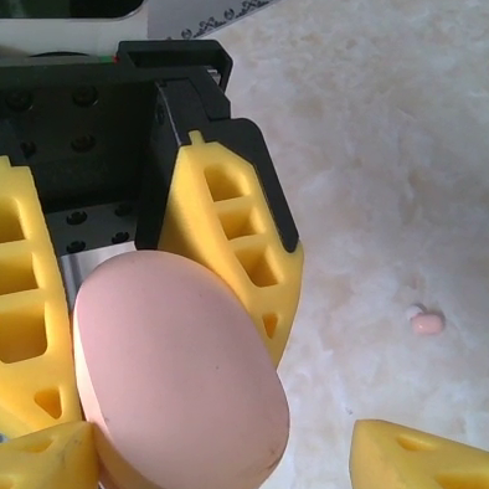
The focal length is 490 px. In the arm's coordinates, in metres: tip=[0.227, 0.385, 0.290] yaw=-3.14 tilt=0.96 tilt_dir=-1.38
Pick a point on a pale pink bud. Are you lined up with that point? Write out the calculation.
Pale pink bud: at (426, 322)
Going straight down, the gripper lands at: (226, 444)
Offset right in the picture ~ 0.082 m
Offset up in the picture ~ 0.114 m
Picture right, in the arm's axes = (cos(yaw), sin(yaw)) = (cos(-3.14), sin(-3.14)) = (-1.000, -0.002)
Picture up, in the arm's axes = (-sin(yaw), cos(yaw)) = (0.002, -1.000)
Move = offset right * picture right + offset up * picture up = 0.082 * (-1.000, -0.002) + 0.114 * (0.002, -1.000) = (-0.082, -0.114) m
Goal = tip + move = (0.227, 0.385) + (-0.082, -0.114) = (0.145, 0.271) m
Length of the move = sqrt((-0.082)**2 + (-0.114)**2) = 0.140 m
Lined up (within 0.02 m)? 0.140 >= 0.02, so no
